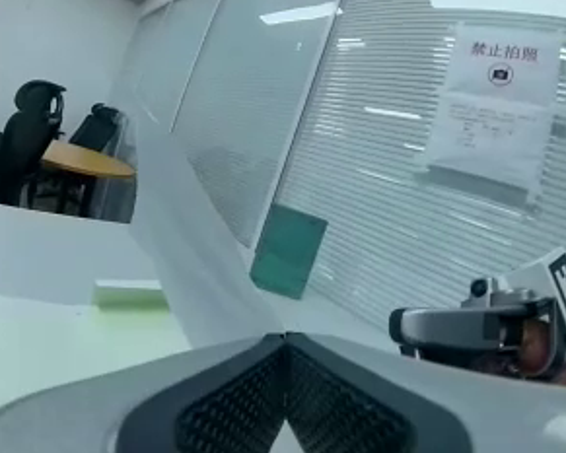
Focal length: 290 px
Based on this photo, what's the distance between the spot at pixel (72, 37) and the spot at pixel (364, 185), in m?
~4.268 m
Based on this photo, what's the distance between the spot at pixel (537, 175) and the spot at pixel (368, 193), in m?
~0.495 m
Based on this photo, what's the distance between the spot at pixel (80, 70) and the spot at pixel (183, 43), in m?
~2.299 m
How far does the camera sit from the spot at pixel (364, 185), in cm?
~93.4 cm
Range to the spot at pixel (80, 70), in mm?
~3147 mm
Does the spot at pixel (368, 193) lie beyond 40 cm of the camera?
yes
